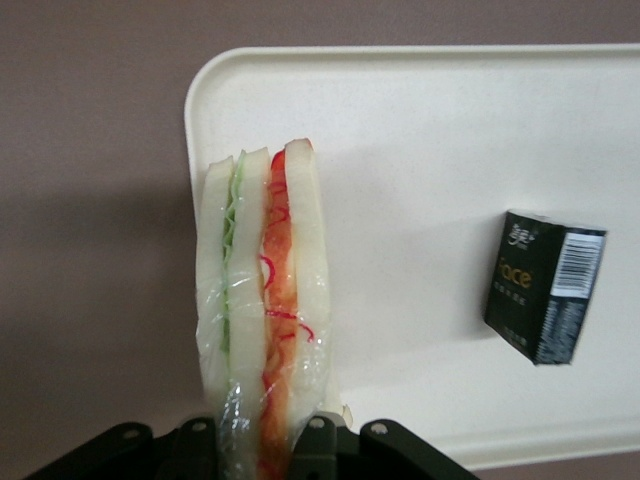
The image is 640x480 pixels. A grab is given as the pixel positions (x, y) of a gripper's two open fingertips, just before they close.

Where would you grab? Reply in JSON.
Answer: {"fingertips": [[491, 345], [574, 213]]}

